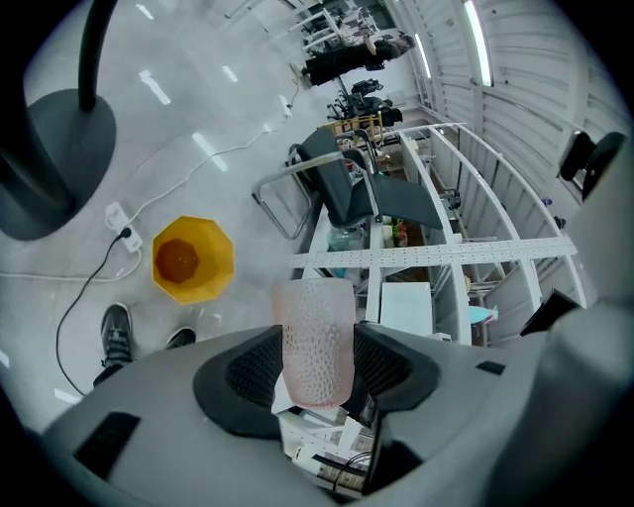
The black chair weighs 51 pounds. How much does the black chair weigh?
The black chair weighs 51 pounds.

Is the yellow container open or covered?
The yellow container is open at the top.

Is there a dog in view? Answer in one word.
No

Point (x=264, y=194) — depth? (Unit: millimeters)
906

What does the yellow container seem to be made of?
It seems to be made of plastic.

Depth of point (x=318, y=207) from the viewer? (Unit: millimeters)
1514

